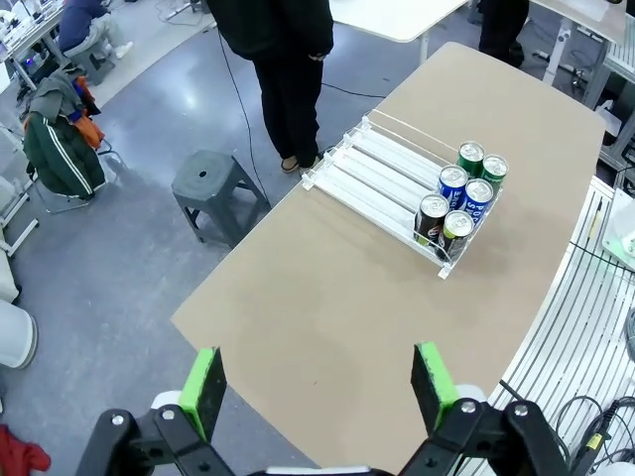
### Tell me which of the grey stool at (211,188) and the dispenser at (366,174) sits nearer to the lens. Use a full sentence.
In this photo, of the grey stool at (211,188) and the dispenser at (366,174), the one closer to the camera is the dispenser.

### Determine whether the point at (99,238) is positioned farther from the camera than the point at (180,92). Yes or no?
No

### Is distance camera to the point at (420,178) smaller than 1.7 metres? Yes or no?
Yes

